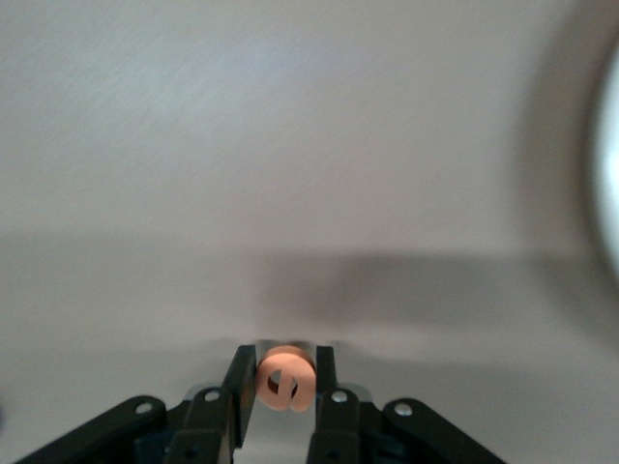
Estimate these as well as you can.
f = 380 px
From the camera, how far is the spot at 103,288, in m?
0.169 m
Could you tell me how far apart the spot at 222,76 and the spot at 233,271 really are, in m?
0.084 m
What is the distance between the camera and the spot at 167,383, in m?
0.174 m
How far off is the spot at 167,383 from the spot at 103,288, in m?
0.053 m
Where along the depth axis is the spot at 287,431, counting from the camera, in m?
0.177 m
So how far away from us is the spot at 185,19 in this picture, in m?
0.155 m
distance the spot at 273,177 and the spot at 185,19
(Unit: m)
0.075 m
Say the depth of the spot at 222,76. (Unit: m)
0.157 m
